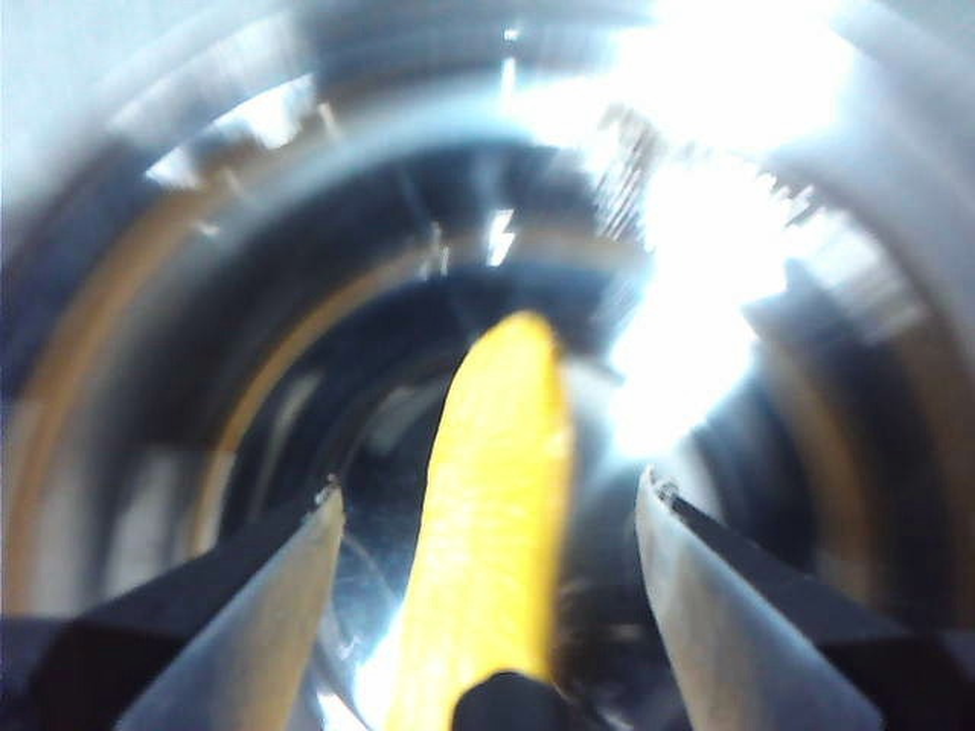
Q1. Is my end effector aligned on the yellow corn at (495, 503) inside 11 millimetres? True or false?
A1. false

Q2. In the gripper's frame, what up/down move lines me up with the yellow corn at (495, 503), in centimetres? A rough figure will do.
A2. 2 centimetres down

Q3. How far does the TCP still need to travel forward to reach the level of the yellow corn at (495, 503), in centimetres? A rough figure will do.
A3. ~4 centimetres

